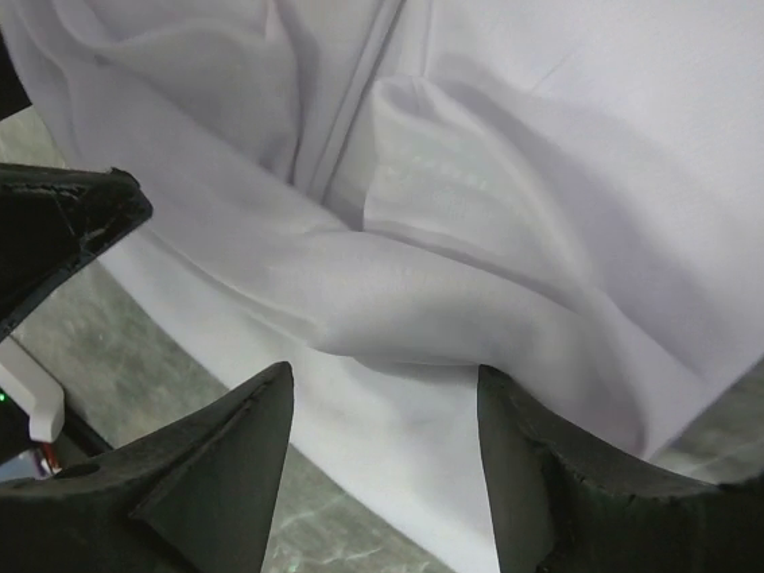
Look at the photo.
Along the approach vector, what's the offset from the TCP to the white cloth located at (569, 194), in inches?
0.8 in
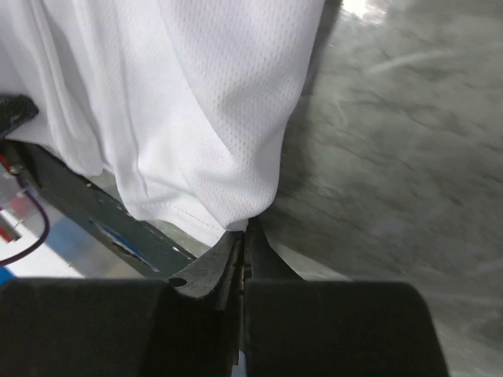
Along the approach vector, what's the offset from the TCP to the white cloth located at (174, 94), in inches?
0.9 in
